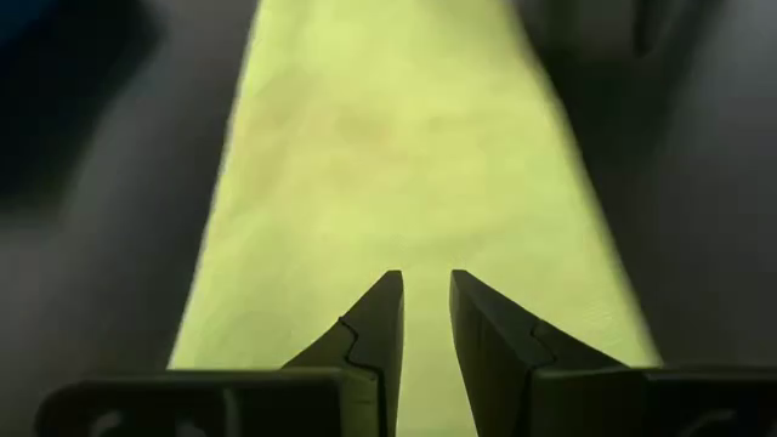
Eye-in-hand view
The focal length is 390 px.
[request] What forward distance along the tool axis separates the fingertips from the lime green towel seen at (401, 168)?
1. 292 millimeters
2. 72 millimeters
3. 145 millimeters
4. 588 millimeters
[reply] 2.
[request] how far to strafe and how far to raise or lower to aim at the lime green towel
No need to be exact.
[reply] Left: 6 millimeters; up: 19 millimeters
